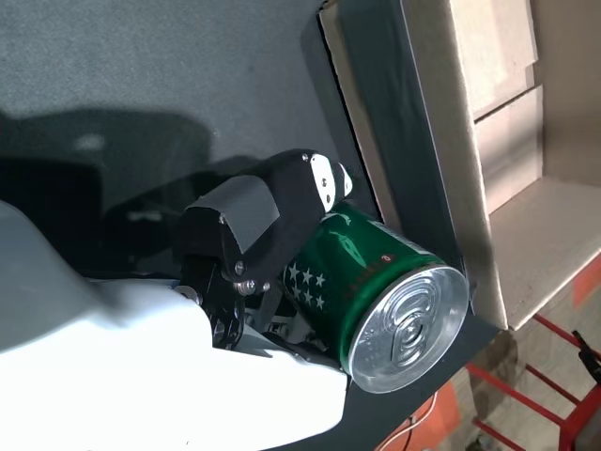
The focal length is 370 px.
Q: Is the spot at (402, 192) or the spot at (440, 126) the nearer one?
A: The spot at (440, 126).
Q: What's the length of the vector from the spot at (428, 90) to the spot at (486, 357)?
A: 209.8 cm.
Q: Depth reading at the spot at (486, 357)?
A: 191.8 cm.
